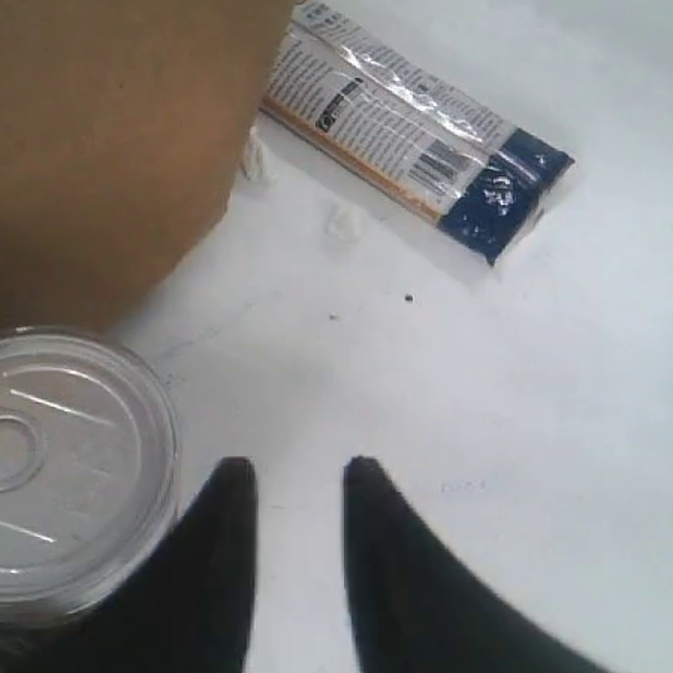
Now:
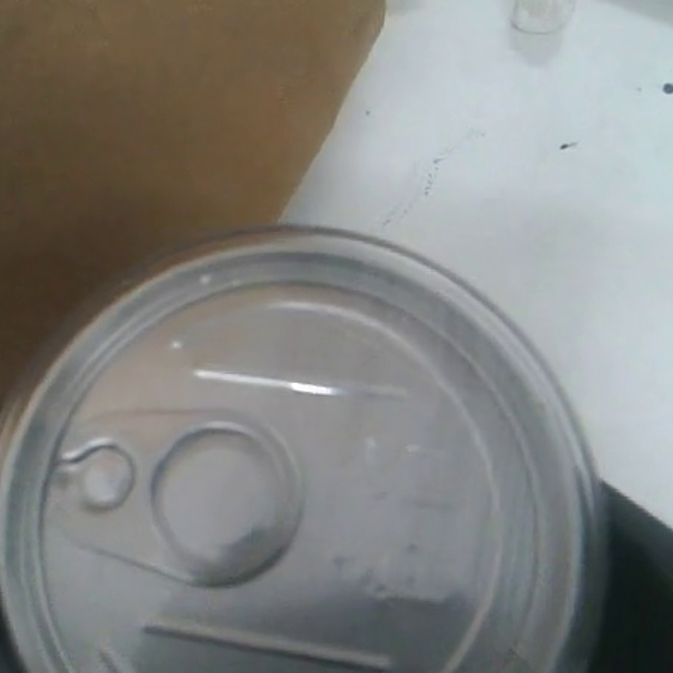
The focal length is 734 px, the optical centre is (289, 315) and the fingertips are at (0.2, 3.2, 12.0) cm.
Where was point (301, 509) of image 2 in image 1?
[41, 465]
